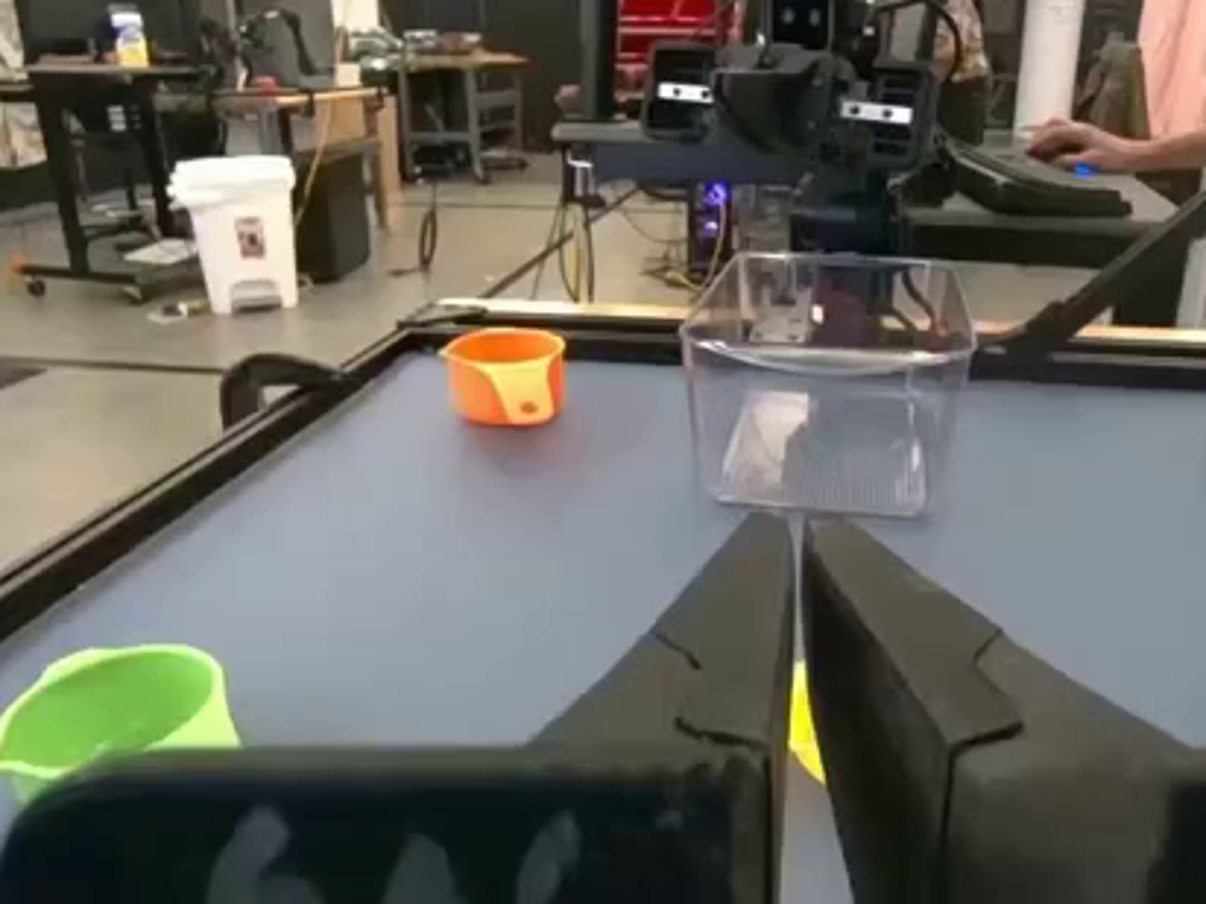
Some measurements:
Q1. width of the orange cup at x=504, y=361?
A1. I'd say 8cm.

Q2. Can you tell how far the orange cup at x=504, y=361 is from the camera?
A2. 72cm.

